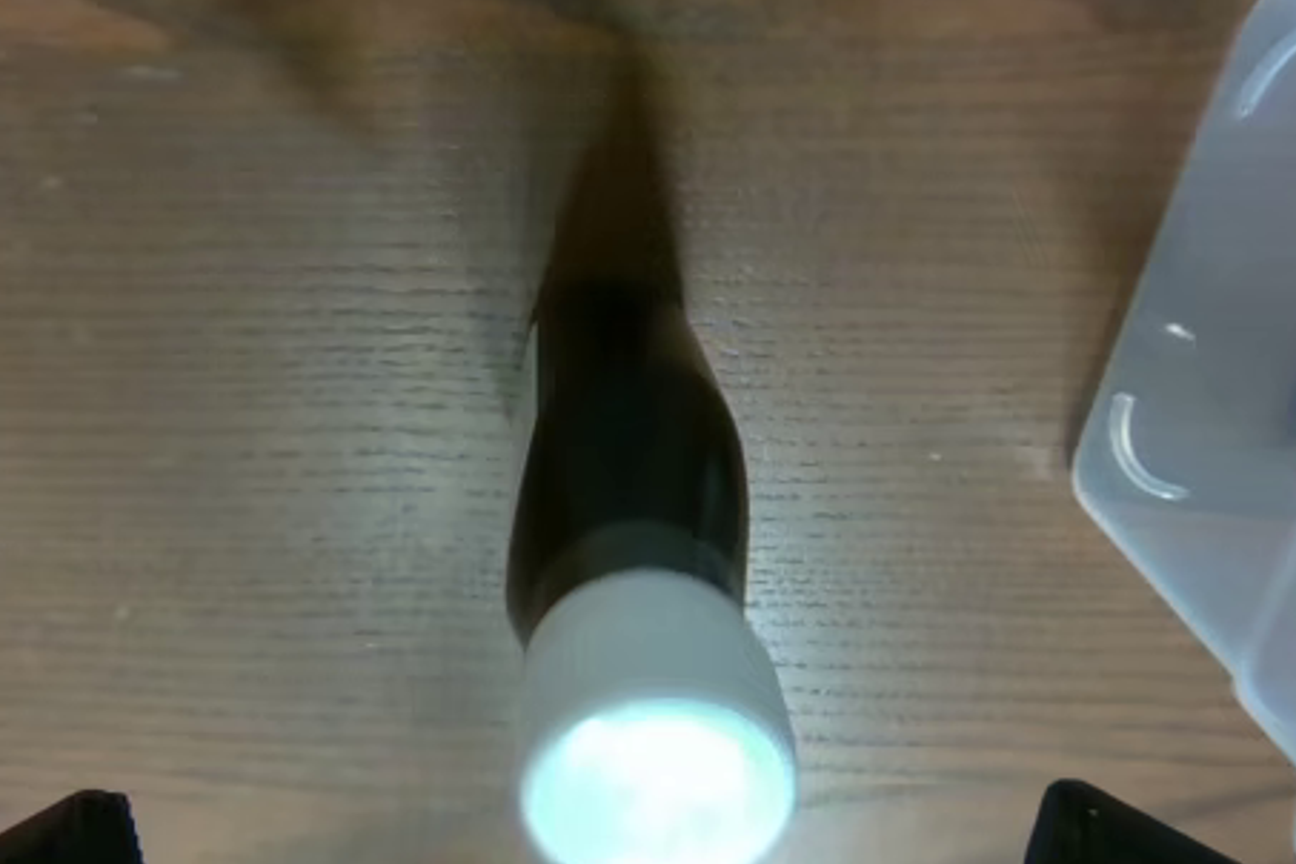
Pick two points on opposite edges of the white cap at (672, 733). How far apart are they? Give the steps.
Physical size ≈ 2.7 cm
Edge pixels: (527, 733), (791, 733)
Apparent size = 791 - 527 = 264 px
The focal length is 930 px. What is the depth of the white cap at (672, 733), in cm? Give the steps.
Distance from the camera = focal length · physical size / apparent size = 930 · 2.7 / 264 = 9.5 cm
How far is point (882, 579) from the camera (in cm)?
21.6
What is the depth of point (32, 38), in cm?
15.9
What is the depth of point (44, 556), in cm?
20.9
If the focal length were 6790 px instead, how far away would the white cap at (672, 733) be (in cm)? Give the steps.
Distance from the camera = focal length · physical size / apparent size = 6790 · 2.7 / 264 = 69.4 cm
